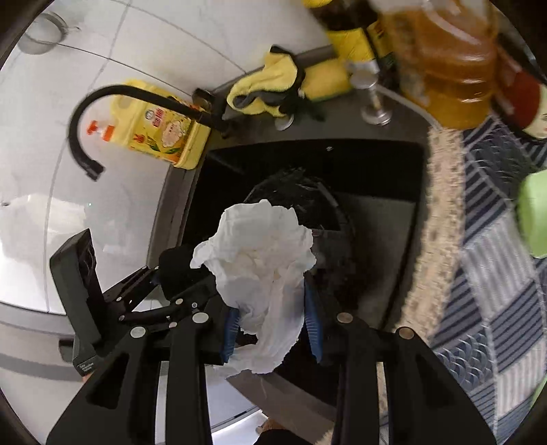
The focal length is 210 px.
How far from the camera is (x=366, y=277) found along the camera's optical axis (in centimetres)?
34.5

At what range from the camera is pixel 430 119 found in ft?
0.380

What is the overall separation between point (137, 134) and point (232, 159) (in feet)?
0.681

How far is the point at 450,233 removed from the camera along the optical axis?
0.441 feet

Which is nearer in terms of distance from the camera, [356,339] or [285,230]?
[356,339]

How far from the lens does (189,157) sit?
0.406 metres

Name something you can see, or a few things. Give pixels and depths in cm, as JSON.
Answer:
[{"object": "crumpled white tissue", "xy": [259, 253], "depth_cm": 10.0}]

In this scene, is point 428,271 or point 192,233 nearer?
point 428,271

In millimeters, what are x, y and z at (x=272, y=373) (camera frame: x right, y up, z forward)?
(3, -189, 225)

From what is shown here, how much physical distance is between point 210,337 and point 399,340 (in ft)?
0.239

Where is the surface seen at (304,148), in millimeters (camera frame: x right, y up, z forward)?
(47, 113, 282)

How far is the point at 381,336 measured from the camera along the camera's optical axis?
2.68 inches

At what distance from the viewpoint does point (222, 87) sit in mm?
371

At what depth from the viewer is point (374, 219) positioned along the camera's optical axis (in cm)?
35.4

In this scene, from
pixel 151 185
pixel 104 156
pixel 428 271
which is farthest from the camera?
pixel 151 185

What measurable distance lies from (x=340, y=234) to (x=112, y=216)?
0.455m

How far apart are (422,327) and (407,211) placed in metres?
0.238

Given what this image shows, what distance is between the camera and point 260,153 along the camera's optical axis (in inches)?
13.76
